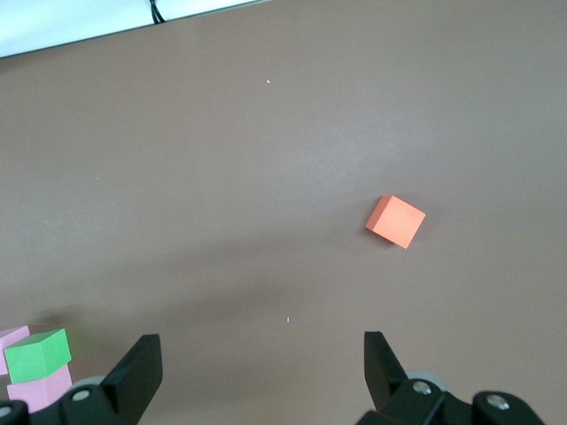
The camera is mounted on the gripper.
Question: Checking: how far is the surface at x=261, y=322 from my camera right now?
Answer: 59.6 centimetres

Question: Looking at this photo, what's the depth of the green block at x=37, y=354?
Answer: 54.9 centimetres

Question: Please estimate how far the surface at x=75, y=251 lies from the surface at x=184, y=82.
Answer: 35.1 centimetres

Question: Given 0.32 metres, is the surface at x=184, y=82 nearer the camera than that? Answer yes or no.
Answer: no

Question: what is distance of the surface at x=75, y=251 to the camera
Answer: 60.0 centimetres

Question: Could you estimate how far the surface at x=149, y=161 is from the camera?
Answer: 58.7 centimetres

